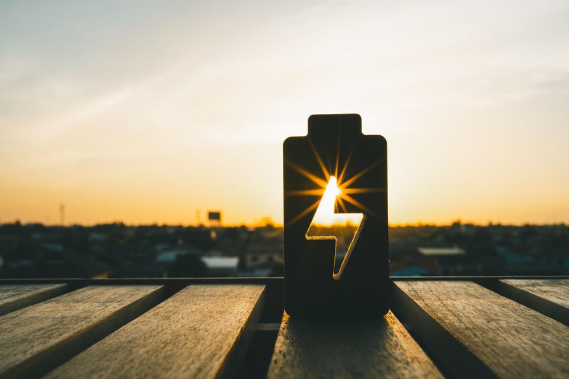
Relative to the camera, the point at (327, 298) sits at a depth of 0.343 metres.
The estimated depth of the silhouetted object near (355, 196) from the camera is 0.346 metres.
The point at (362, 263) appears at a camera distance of 0.345 metres.
